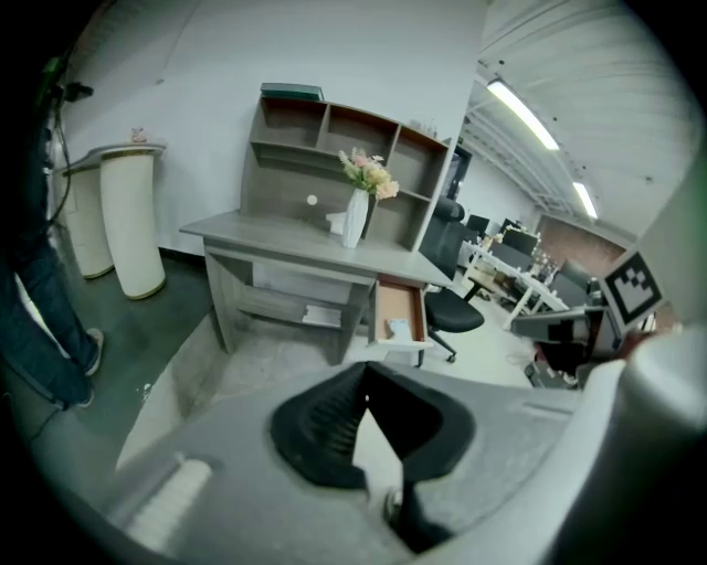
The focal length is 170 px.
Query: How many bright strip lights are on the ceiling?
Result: Two lights
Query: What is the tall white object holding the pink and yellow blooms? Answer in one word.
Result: Vase
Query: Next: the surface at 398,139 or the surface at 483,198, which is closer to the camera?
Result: The surface at 398,139.
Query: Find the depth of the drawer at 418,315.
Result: 612 mm.
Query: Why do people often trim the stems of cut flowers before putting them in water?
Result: A fresh cut helps the stems take up water so the flowers last longer.
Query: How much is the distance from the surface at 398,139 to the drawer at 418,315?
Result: 840 mm.
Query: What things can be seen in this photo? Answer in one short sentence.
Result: There is a desk with shelves and an open drawer, a vase of flowers, a black office chair, white pillars and a person's legs.
